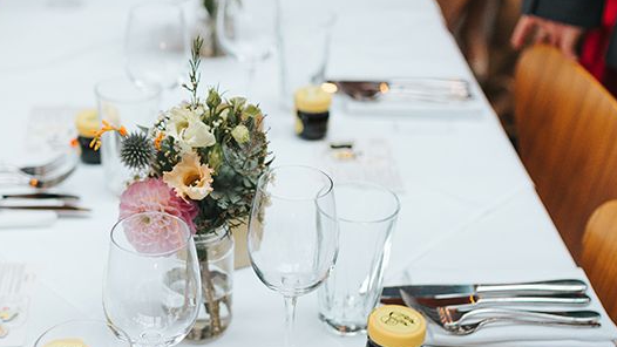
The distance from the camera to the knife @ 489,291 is 1.4 m.
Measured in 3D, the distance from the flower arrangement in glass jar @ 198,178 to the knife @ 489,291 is 0.3 m.
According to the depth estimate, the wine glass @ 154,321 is 1.2 m from the camera.
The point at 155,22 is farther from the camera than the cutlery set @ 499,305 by 0.4 m.
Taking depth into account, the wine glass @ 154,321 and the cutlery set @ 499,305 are 0.3 m apart.
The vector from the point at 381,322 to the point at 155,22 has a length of 0.6 m.
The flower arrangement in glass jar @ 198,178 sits 1.3 m from the camera.
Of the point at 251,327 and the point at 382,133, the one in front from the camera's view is the point at 251,327.
